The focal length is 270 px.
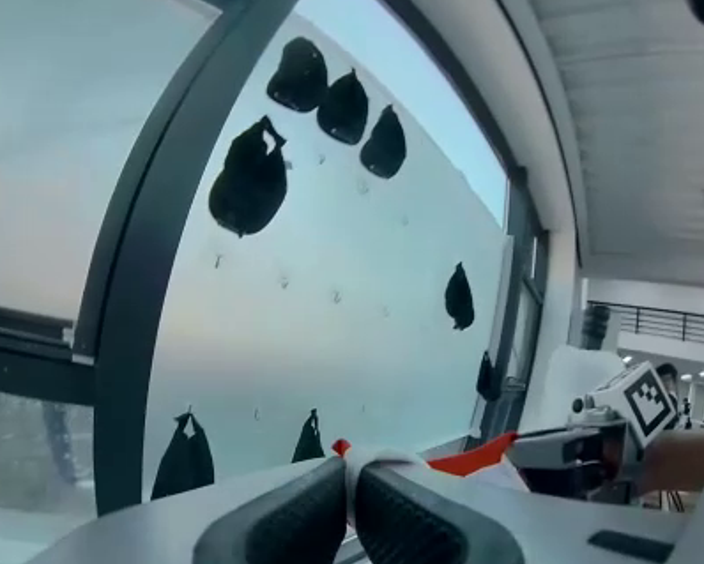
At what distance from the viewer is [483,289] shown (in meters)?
1.340

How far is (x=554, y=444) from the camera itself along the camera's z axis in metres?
0.184

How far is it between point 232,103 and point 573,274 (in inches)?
107.34

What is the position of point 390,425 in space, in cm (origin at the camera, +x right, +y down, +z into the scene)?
(13.6, 49.4, 83.5)

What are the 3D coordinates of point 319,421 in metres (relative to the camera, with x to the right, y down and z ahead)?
(-0.086, 0.364, 0.633)

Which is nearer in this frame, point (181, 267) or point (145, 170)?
point (145, 170)

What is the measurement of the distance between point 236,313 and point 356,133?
1.856 feet

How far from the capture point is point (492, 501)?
0.170ft

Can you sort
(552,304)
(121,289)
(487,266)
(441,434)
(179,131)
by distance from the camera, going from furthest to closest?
(552,304) → (487,266) → (441,434) → (179,131) → (121,289)

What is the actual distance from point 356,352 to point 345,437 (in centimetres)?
26.2

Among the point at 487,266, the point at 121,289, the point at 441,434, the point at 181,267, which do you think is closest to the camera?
the point at 121,289

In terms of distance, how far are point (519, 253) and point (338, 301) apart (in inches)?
56.09

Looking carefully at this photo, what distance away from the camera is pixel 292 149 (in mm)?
591

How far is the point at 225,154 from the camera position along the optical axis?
478 millimetres

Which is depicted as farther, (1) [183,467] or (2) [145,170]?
(1) [183,467]

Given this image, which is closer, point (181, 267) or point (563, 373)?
point (181, 267)

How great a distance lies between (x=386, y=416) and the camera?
32.37 inches

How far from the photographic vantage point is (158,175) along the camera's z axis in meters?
0.334

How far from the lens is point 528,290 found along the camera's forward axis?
76.01 inches

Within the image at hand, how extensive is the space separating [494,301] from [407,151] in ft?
3.374

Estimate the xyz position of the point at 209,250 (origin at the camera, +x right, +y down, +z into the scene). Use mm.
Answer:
(-266, -66, 472)

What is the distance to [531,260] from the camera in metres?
2.266

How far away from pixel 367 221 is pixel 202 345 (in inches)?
20.58
